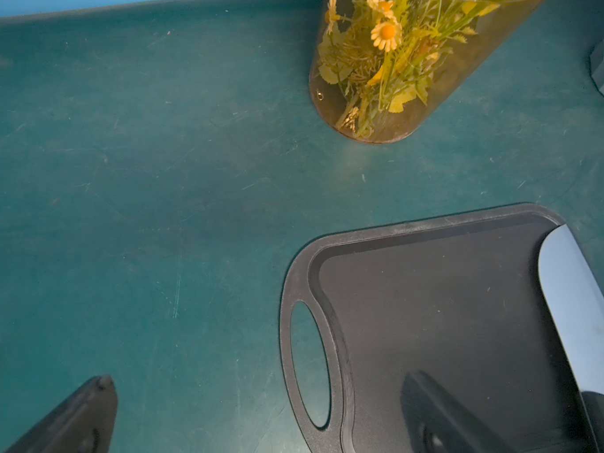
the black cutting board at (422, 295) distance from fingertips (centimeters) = 24.0
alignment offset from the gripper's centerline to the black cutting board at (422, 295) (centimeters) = 15.2 to the right and 11.0 down
